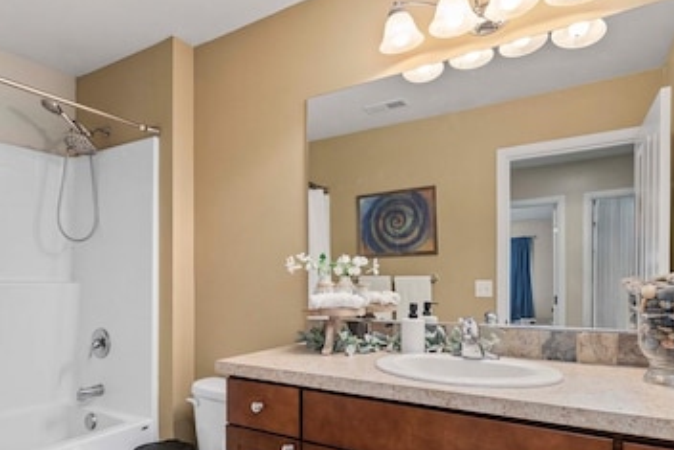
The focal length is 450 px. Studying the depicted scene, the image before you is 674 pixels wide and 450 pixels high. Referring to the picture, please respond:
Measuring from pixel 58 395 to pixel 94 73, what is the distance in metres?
1.94

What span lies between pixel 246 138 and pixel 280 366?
4.12ft

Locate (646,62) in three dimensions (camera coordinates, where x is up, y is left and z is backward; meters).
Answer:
(0.47, -0.92, -1.49)

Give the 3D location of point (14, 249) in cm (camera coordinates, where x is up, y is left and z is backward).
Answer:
(-15, 185, -242)

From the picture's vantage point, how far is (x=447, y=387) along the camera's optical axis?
108 cm

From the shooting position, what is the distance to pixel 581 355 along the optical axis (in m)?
1.45

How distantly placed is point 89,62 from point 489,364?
8.72 ft

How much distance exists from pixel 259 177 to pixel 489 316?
3.96 ft

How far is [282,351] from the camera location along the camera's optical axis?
1692 millimetres

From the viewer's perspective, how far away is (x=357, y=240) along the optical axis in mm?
1895

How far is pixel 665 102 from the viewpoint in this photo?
57.4 inches

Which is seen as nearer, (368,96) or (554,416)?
(554,416)

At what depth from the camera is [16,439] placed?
7.12 feet

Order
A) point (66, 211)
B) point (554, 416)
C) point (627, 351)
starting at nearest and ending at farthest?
point (554, 416) < point (627, 351) < point (66, 211)

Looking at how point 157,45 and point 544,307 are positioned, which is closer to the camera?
point 544,307

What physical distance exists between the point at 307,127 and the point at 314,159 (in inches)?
6.0

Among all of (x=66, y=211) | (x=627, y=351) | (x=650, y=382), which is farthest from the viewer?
(x=66, y=211)

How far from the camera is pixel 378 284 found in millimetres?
1833

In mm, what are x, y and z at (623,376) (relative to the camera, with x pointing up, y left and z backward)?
(-429, -784, -1253)

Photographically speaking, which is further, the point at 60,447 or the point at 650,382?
the point at 60,447

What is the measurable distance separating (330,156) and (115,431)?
1.64 metres

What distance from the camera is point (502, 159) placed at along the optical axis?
1.67 m

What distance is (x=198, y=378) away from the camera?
2.26 meters
